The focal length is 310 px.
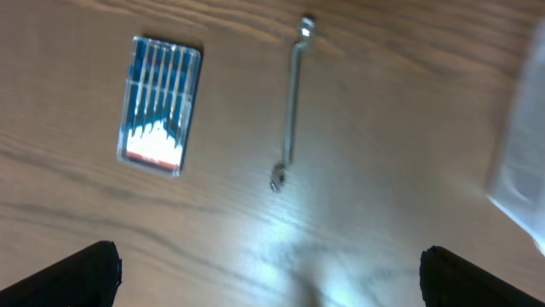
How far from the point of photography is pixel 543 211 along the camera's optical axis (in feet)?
0.905

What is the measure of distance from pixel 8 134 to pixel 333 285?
1.368 feet

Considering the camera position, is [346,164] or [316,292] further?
[316,292]

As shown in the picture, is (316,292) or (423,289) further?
(316,292)

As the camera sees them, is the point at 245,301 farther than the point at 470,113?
Yes

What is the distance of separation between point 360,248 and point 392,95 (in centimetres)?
15.3

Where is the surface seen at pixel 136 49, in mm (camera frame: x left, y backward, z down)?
(141, -318, -108)

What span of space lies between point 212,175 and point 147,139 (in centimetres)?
8.1

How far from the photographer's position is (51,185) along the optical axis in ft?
1.205

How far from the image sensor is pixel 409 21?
27.2cm

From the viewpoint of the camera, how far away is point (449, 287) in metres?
0.081

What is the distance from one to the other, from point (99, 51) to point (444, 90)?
34.8 centimetres

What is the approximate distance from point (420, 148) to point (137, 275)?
34.2 cm

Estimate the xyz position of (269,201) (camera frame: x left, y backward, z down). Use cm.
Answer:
(0.3, -32.2, 5.0)

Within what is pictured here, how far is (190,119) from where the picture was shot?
32.1 centimetres

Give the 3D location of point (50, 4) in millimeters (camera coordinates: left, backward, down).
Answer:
(241, -331, -162)

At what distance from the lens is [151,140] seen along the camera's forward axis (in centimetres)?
33.0

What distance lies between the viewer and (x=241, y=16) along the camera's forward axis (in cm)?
29.8

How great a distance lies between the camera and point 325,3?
0.282 meters

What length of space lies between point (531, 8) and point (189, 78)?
307 millimetres

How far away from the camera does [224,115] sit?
31.6cm

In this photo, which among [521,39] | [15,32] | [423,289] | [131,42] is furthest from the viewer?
[15,32]

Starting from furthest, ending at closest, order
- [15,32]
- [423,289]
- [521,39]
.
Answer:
1. [15,32]
2. [521,39]
3. [423,289]
